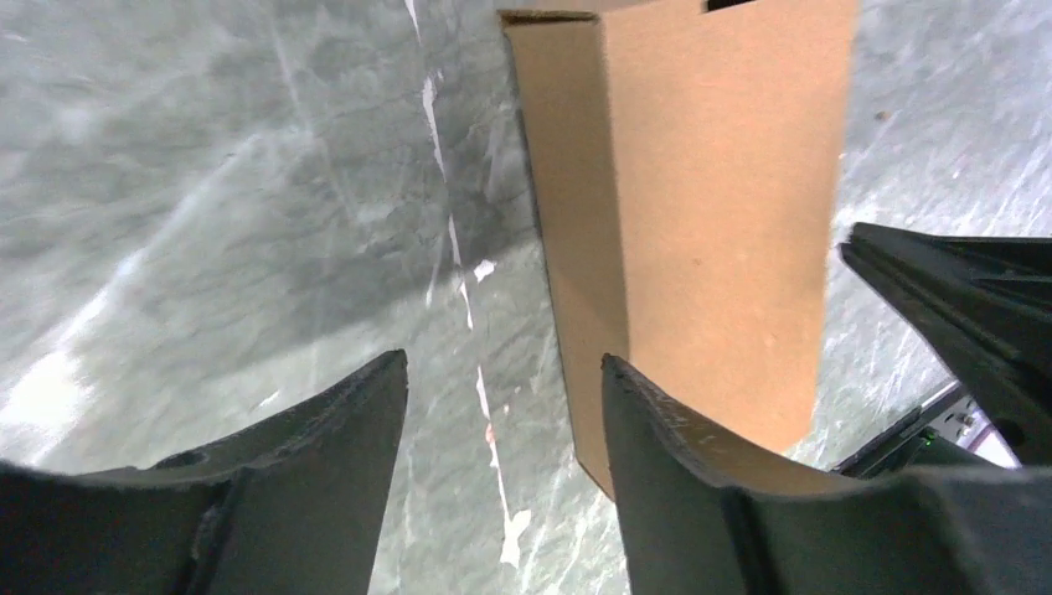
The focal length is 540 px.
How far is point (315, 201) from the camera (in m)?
0.148
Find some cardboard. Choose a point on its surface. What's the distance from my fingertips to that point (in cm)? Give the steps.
Where the fingertips would meet: at (502, 363), depth ≈ 14.9 cm
Cardboard: at (685, 96), depth ≈ 13.5 cm
Forward = object depth − fingertip depth = 13.5 − 14.9 = -1.4 cm
Right of the fingertips ≈ 4.7 cm
Down from the fingertips ≈ -6.9 cm
Distance = √(forward² + right² + down²) = √((-1.4)² + 4.7² + (-6.9)²) = 8.5 cm
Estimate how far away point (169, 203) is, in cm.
13.1
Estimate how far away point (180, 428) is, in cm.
15.1
